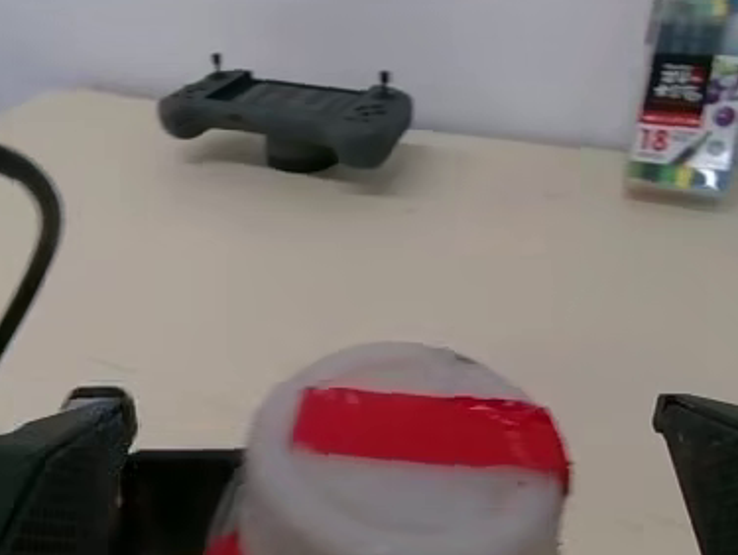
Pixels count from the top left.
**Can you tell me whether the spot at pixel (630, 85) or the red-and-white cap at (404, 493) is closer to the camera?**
the red-and-white cap at (404, 493)

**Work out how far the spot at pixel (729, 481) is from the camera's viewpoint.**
about 8.9 centimetres

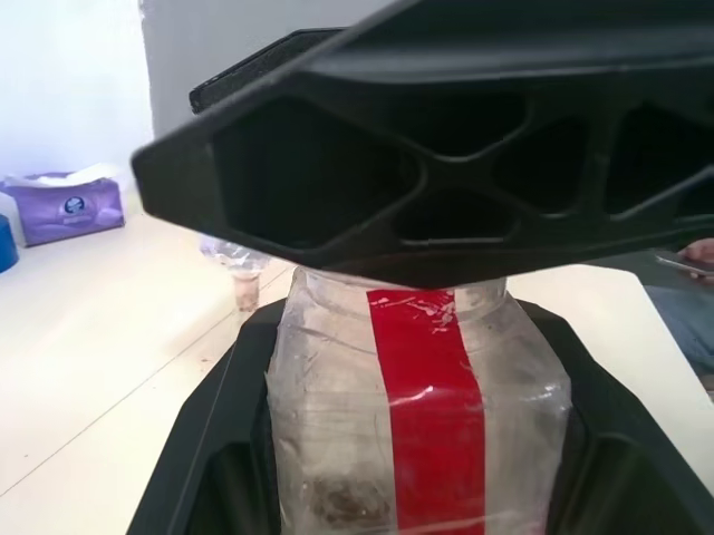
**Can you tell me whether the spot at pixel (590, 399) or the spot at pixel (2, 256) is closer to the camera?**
the spot at pixel (590, 399)

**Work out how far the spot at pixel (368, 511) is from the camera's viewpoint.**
about 6.1 centimetres

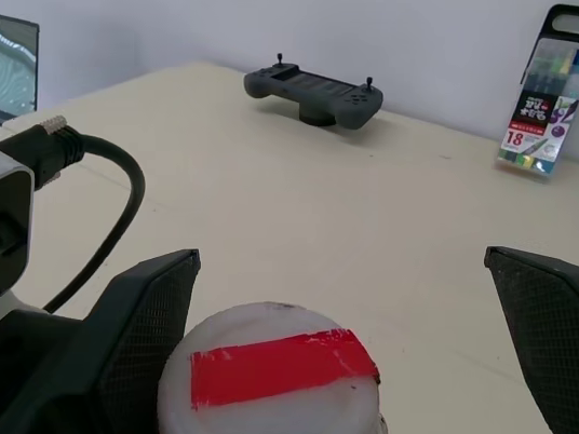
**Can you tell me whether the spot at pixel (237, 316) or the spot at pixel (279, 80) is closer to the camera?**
the spot at pixel (237, 316)

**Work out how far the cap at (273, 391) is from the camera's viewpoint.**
about 6.9 centimetres

